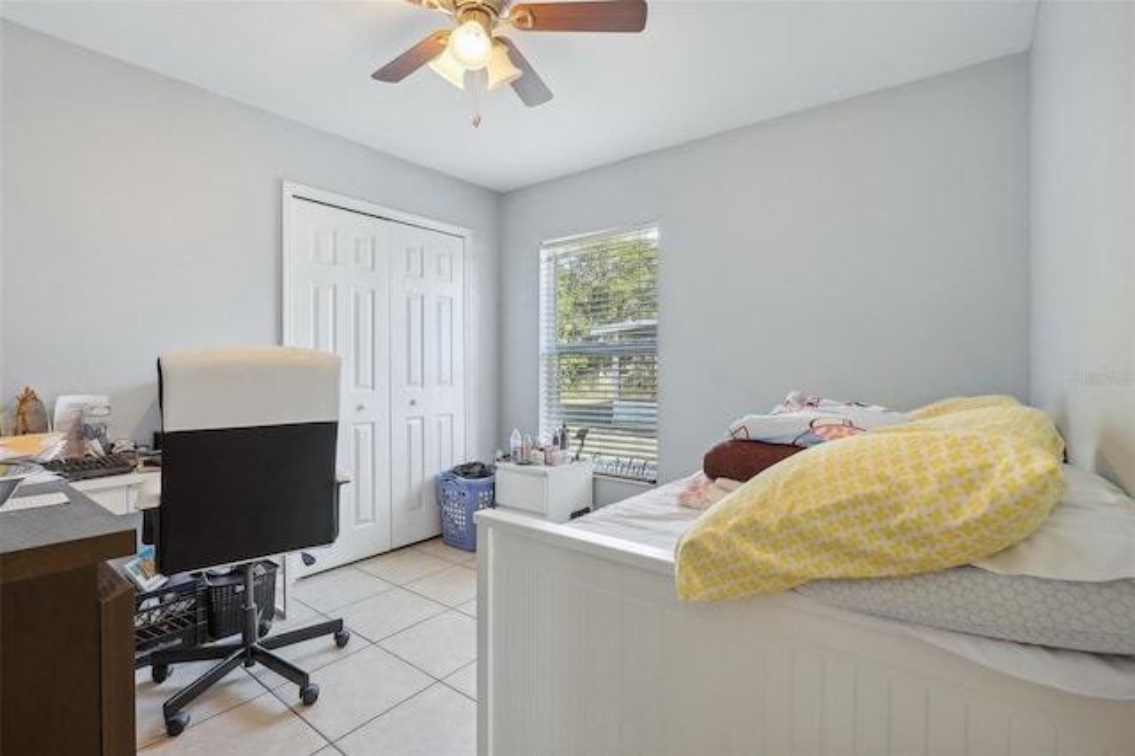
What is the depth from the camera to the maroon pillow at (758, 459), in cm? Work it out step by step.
Edge pixels: (712, 447), (800, 451)
True span across the line of sight ≈ 29.3 cm
Span in the image = √((800 − 712)² + (451 − 447)²) = 88 px
Focal length ≈ 520 px
Distance from the camera = focal length × true span / span in the image = 520 × 29.3 / 88 = 173.1 cm
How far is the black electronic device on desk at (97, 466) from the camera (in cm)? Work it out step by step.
Edge pixels: (46, 468), (136, 457)
True span across the line of sight ≈ 34.5 cm
Span in the image = √((136 − 46)² + (468 − 457)²) = 91 px
Distance from the camera = focal length × true span / span in the image = 520 × 34.5 / 91 = 197.1 cm
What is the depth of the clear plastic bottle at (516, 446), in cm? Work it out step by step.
Edge pixels: (516, 428), (516, 463)
True span across the line of sight ≈ 24.8 cm
Span in the image = 463 − 428 = 35 px
Distance from the camera = focal length × true span / span in the image = 520 × 24.8 / 35 = 368.5 cm
